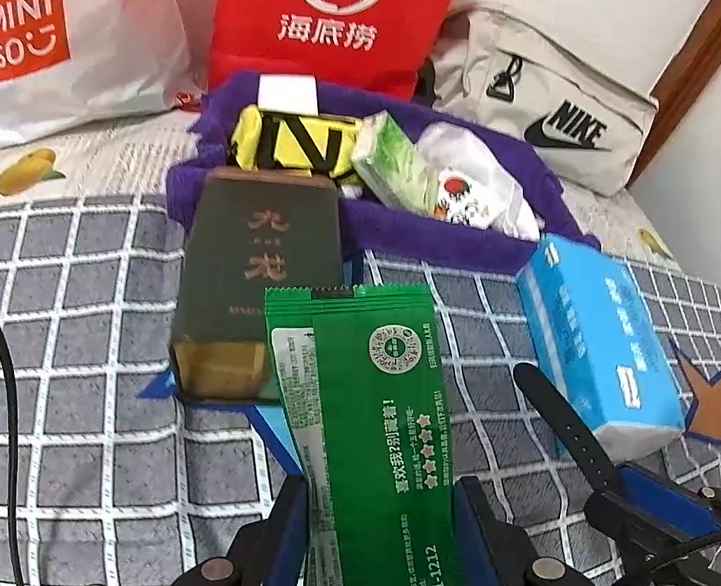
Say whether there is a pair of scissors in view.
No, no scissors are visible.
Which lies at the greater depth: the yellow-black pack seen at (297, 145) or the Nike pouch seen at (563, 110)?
That's the Nike pouch.
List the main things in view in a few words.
Green packet, dark box, blue pack, purple bin, several bags, checkered cloth, gripper.
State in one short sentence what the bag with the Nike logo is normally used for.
It is used for carrying personal belongings.
